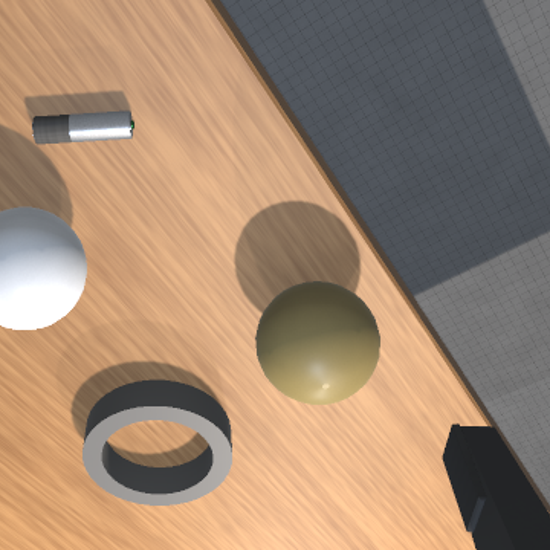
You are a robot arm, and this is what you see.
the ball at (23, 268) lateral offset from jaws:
left by 0.082 meters
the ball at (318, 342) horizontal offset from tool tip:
right by 0.070 meters
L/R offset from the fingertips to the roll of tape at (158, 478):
left by 0.020 meters
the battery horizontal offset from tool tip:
left by 0.054 meters
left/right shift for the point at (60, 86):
left by 0.066 meters
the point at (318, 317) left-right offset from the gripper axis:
right by 0.070 meters
